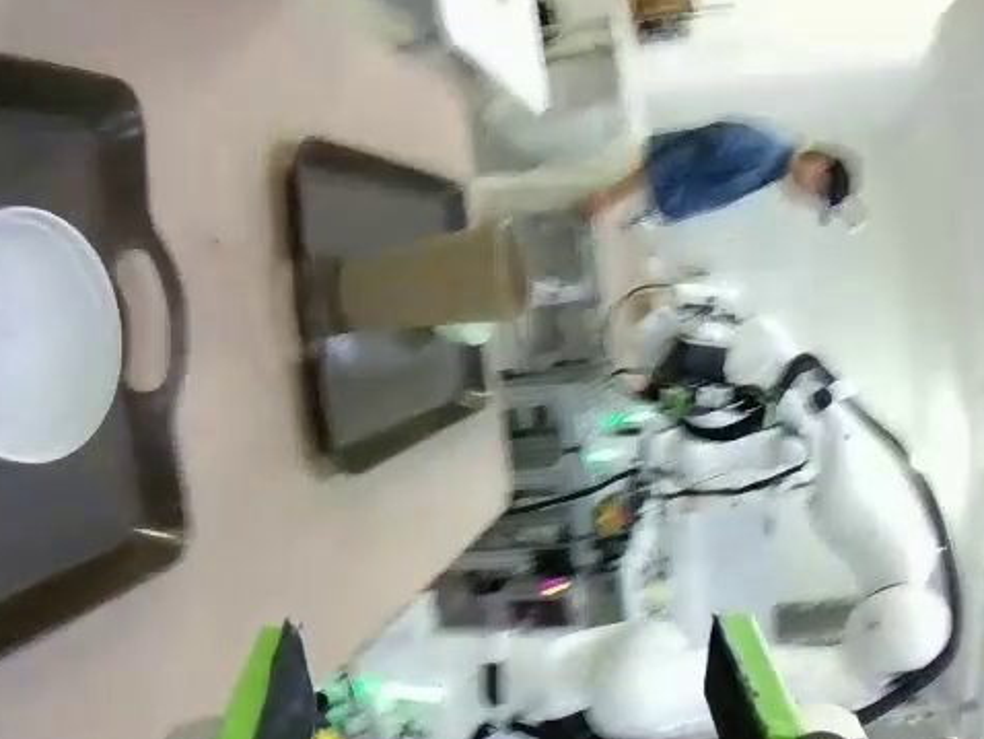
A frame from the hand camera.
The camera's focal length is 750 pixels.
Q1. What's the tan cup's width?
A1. approximately 7.7 centimetres

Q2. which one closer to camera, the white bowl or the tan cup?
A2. the white bowl

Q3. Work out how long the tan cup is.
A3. approximately 17.0 centimetres

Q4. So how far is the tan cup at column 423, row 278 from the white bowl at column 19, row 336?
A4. approximately 34.8 centimetres

